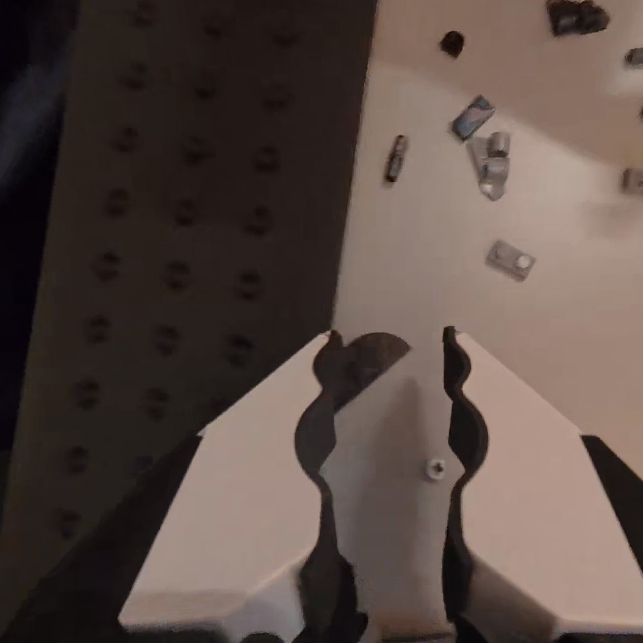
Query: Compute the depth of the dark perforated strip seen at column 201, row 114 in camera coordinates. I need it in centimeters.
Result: 18.1 cm.
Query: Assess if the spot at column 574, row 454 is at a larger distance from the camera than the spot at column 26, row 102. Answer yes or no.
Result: No.
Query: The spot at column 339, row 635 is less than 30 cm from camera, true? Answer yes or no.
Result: Yes.
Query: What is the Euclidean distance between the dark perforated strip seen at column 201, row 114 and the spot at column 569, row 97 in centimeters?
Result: 13.3 cm.
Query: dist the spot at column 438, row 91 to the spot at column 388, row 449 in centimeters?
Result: 13.5 cm.
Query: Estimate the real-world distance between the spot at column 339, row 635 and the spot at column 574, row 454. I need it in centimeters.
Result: 12.9 cm.
